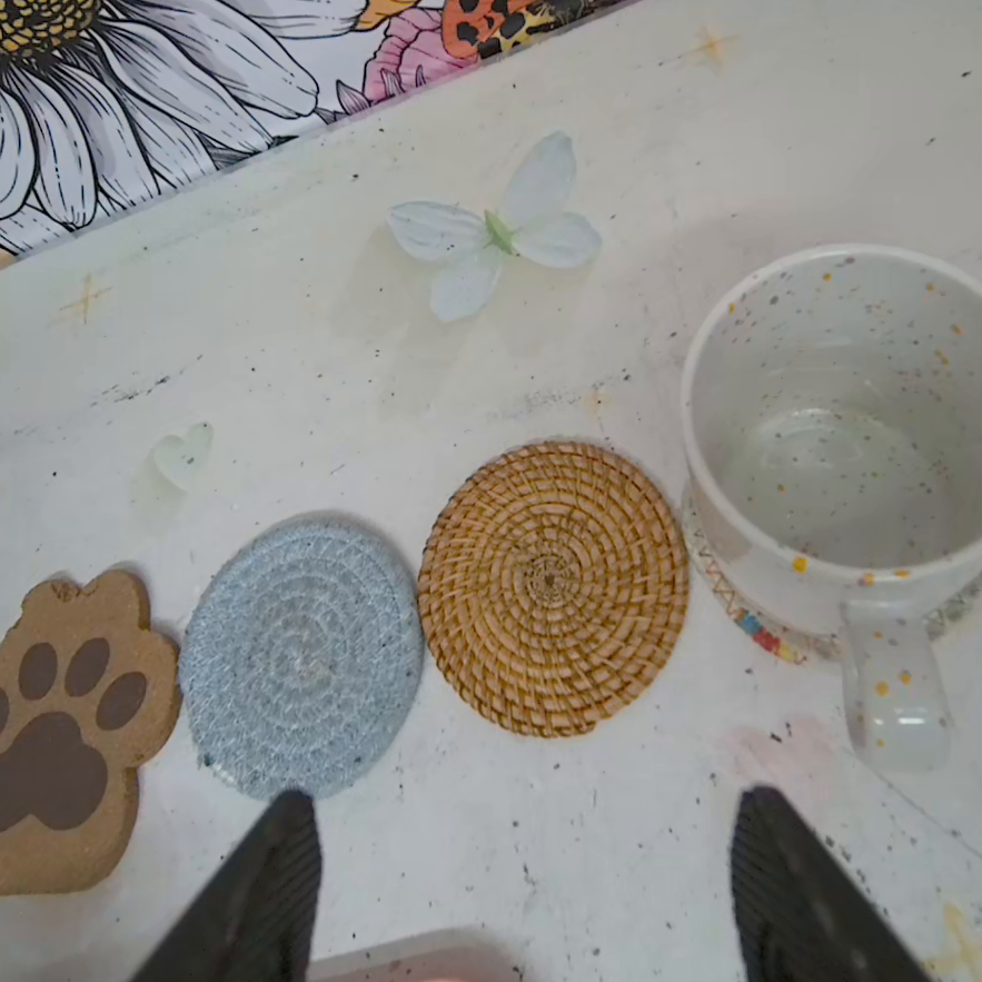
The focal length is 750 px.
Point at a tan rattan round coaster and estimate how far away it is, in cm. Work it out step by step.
Pixel: (556, 546)
Endpoints: (448, 679), (659, 492)
Apparent size = √((659 - 448)² + (679 - 492)²) = 282 px
True size ≈ 10.5 cm
Distance from the camera = focal length · true size / apparent size = 750 · 10.5 / 282 = 27.9 cm
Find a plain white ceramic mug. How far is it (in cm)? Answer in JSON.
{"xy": [868, 394], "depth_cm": 26.6}
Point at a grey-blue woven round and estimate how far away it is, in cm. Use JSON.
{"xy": [304, 648], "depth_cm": 30.3}
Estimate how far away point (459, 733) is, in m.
0.280
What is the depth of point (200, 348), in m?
0.395
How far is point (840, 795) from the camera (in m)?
0.242
